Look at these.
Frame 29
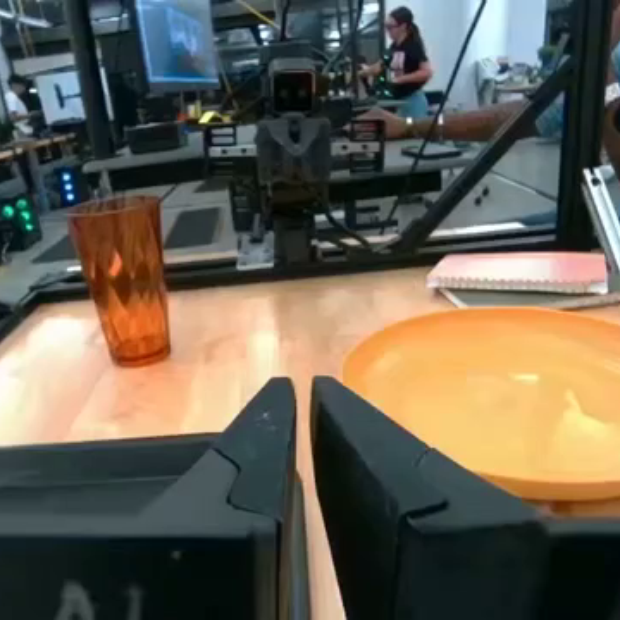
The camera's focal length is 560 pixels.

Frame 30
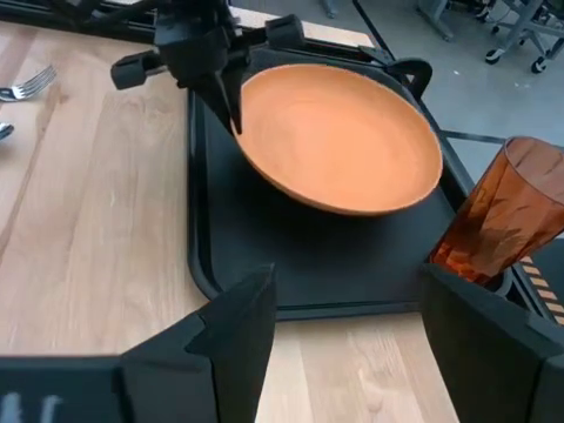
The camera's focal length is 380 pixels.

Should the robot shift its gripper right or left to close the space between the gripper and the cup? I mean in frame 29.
Left.

